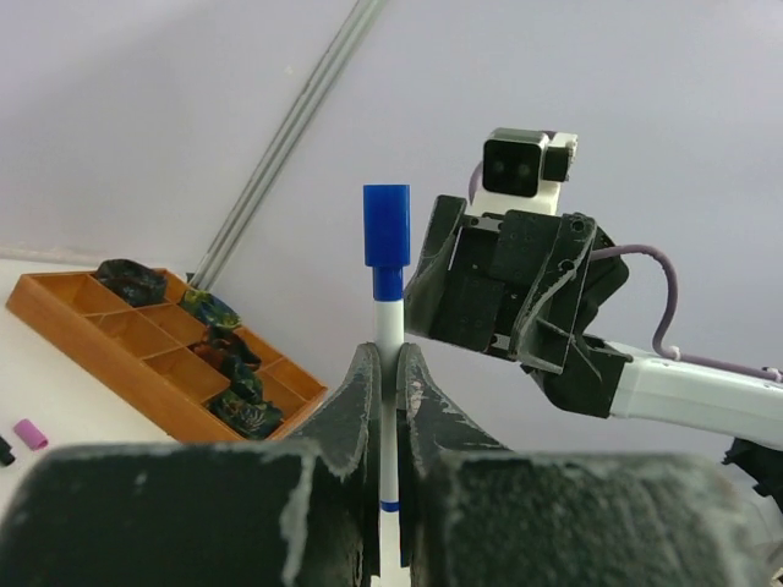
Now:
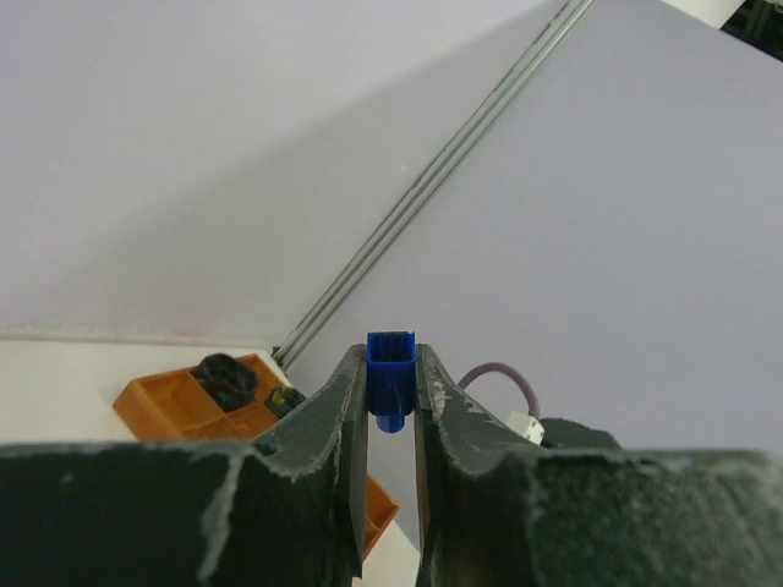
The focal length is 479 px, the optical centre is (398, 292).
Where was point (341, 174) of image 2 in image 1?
[223, 72]
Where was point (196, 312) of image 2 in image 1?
[91, 227]
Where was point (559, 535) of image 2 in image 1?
on the gripper
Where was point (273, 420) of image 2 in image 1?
[192, 322]
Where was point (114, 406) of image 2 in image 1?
[7, 305]
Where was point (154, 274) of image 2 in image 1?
[33, 177]
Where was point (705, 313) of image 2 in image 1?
[579, 166]
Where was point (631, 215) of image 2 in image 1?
[507, 89]
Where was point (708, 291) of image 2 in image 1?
[580, 146]
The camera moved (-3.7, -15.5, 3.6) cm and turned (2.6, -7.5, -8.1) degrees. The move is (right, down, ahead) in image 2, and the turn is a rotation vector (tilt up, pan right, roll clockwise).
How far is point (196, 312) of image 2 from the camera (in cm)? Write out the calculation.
Match in image 1: (91, 227)
Lens distortion: small
Without the rotation = (91, 227) rotated by (-2.6, 7.5, 8.1) degrees = (184, 218)
Shift in y = 218 − 312 = -94 px
Pixels from centre = 218 − 292 = -74 px
Depth = (focal length × move down − pixels from centre × move ahead) ÷ shift = (479 × (-15.5) − (-74) × 3.6) ÷ (-94) = (-7424.5 − (-266.4)) ÷ (-94) = -7158.1 ÷ (-94) = 76.2 cm
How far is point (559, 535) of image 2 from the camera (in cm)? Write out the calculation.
Match in image 1: it moves with the camera, so can't triangulate
Depth ≈ 3.1 cm
